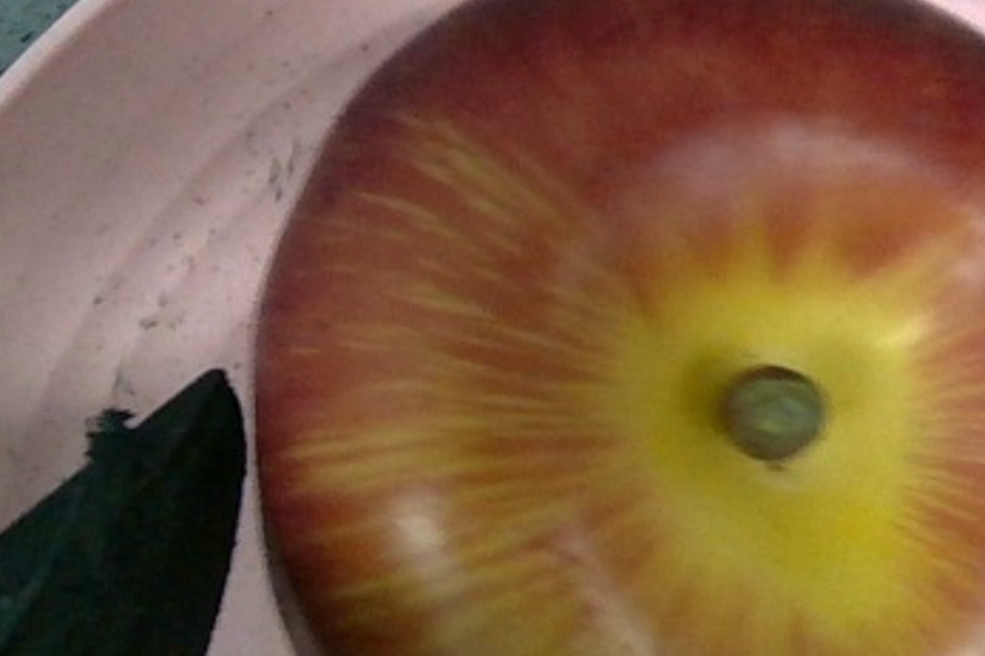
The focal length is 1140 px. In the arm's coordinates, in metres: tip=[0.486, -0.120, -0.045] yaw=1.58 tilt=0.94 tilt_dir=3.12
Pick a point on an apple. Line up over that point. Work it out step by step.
Apple: at (745, 418)
Going straight down, the gripper lands at: (686, 412)
Offset right in the picture: about -0.002 m
Offset up in the picture: about -0.008 m
Picture right, in the arm's axes = (cos(yaw), sin(yaw)) = (cos(1.58), sin(1.58)) = (-0.009, 1.000)
Picture up, in the arm's axes = (-sin(yaw), cos(yaw)) = (-1.000, -0.009)
Move = offset right * picture right + offset up * picture up = -0.002 * (-0.009, 1.000) + (-0.008) * (-1.000, -0.009) = (0.008, -0.002) m
Target = tip + move = (0.486, -0.120) + (0.008, -0.002) = (0.494, -0.122) m
Length of the move = sqrt(0.008^2 + (-0.002)^2) = 0.008 m
Lined up to begin with (within 0.02 m)? 0.008 < 0.02, so yes
